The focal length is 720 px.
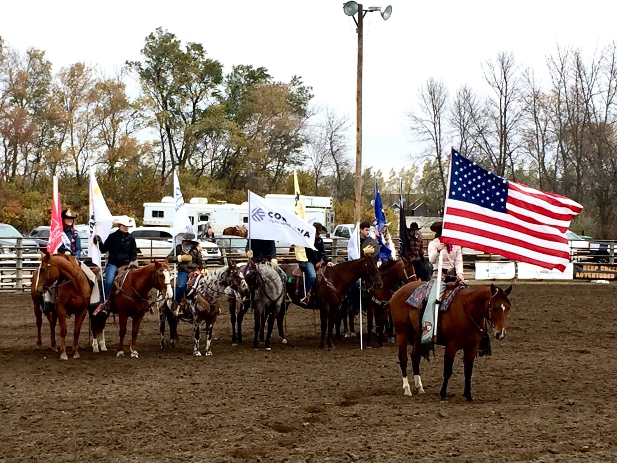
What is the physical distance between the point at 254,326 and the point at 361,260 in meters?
3.05

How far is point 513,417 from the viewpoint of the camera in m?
7.98

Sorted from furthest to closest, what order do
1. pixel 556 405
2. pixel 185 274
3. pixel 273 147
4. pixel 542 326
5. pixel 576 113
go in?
1. pixel 273 147
2. pixel 576 113
3. pixel 542 326
4. pixel 185 274
5. pixel 556 405

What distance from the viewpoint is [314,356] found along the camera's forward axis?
40.6 feet

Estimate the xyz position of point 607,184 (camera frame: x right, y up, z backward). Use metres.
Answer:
(15.95, 2.48, -38.50)

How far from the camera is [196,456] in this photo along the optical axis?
21.5ft

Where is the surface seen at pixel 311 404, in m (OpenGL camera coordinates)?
(0.04, -2.09, -8.73)

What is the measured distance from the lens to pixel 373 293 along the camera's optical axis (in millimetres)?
13430

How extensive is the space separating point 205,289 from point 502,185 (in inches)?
220

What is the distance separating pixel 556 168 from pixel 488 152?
4014 mm

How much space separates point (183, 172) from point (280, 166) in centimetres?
806

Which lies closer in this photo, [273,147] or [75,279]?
[75,279]

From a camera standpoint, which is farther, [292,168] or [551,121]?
[292,168]

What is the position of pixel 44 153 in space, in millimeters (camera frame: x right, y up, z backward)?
(-16032, 4712, -43844)

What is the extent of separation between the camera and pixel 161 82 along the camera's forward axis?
162ft

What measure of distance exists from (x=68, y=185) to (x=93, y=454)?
39.7 m

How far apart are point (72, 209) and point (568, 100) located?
96.1 feet

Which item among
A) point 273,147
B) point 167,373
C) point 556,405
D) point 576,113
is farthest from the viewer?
point 273,147

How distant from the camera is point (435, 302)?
8914 mm

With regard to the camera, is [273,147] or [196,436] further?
[273,147]

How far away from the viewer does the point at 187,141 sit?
49.7 meters

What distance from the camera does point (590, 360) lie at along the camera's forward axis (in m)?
11.8

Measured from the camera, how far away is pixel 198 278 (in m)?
12.6
